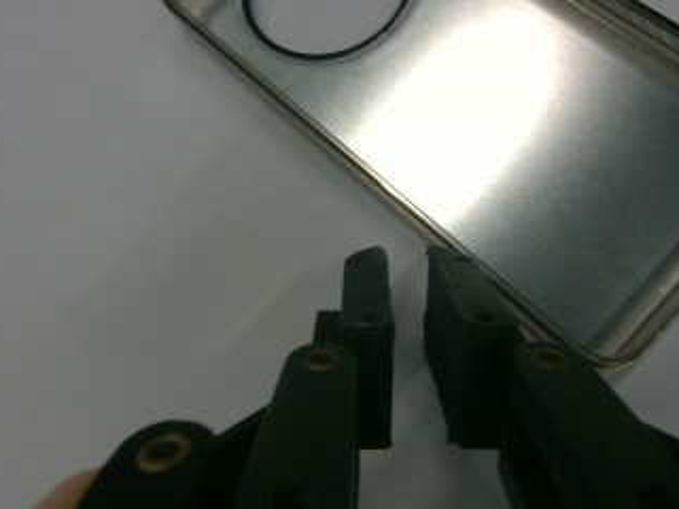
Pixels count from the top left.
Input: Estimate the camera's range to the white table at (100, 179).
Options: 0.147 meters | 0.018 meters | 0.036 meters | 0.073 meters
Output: 0.147 meters
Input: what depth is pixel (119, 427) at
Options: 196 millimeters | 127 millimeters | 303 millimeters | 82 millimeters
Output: 127 millimeters
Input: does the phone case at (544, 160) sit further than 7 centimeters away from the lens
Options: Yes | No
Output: Yes
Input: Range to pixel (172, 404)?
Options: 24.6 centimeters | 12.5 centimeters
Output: 12.5 centimeters
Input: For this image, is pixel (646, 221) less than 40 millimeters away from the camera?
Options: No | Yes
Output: No
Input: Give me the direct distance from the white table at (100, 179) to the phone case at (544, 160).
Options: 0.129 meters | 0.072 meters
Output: 0.129 meters
